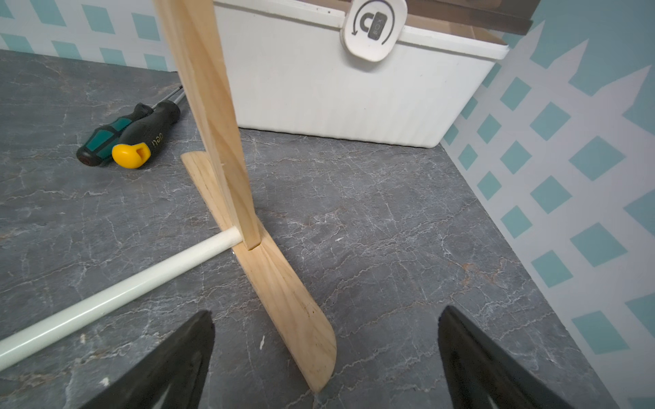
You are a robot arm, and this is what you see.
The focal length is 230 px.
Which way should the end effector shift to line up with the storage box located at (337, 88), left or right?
right
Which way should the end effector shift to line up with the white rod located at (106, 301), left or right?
left
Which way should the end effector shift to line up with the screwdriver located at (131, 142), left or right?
left
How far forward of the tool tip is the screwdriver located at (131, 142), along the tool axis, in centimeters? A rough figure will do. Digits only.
15
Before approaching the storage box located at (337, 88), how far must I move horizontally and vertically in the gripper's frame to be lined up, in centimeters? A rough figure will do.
1 right; 8 up
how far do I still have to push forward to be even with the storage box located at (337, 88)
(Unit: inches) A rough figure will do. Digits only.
9
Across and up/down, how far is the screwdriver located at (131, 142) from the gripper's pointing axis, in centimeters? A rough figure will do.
18 left; 4 up
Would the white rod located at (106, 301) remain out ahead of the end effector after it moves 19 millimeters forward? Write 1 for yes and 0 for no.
1
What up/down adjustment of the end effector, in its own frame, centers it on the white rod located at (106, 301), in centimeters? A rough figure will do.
3 down
